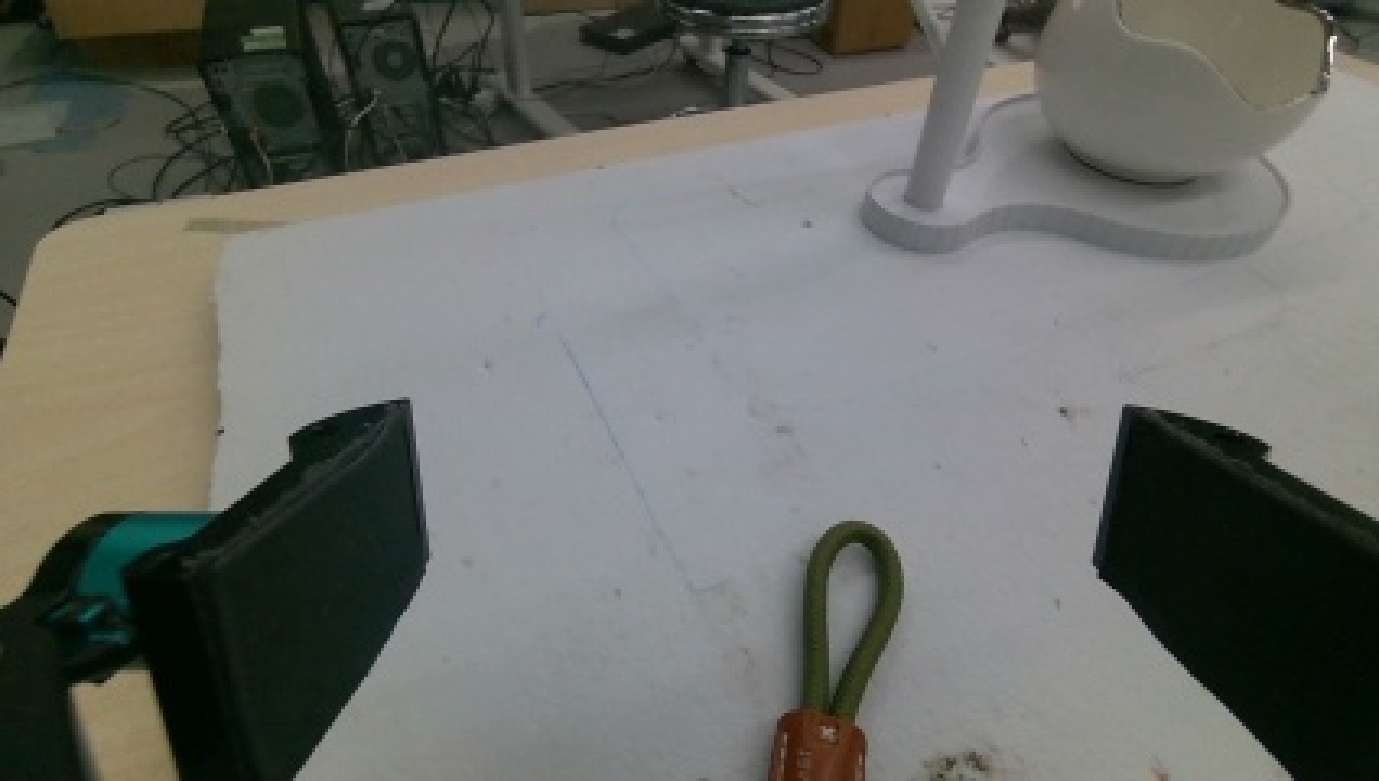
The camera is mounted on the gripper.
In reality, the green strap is 3 centimetres wide.
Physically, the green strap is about 6 centimetres in length.
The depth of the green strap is 22 centimetres.
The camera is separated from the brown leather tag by 18 centimetres.
